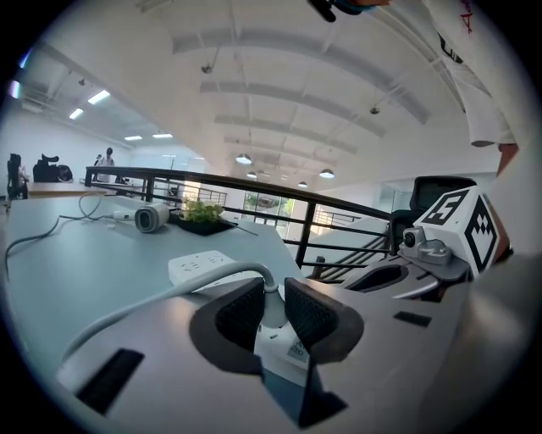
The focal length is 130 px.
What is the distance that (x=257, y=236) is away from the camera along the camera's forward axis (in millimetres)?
480

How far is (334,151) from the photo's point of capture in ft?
15.298

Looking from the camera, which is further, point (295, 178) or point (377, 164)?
point (295, 178)

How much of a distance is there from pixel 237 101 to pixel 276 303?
181.33 inches

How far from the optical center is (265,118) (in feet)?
12.211

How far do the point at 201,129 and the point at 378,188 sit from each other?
6284mm

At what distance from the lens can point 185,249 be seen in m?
0.247

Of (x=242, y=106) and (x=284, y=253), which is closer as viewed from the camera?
(x=284, y=253)

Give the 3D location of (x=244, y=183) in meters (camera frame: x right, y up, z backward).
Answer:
(-0.208, 0.229, -0.910)

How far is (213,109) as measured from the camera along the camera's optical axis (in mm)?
3349

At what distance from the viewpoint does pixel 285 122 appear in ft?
12.451

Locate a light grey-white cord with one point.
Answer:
(175, 288)

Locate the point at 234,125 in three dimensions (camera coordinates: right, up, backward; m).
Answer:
(-1.440, 3.356, -4.100)

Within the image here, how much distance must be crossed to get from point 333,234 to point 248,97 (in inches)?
162.85

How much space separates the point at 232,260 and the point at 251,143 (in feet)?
19.366

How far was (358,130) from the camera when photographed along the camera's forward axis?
10.249 ft

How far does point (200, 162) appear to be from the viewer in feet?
16.033

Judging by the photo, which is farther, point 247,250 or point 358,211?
point 358,211
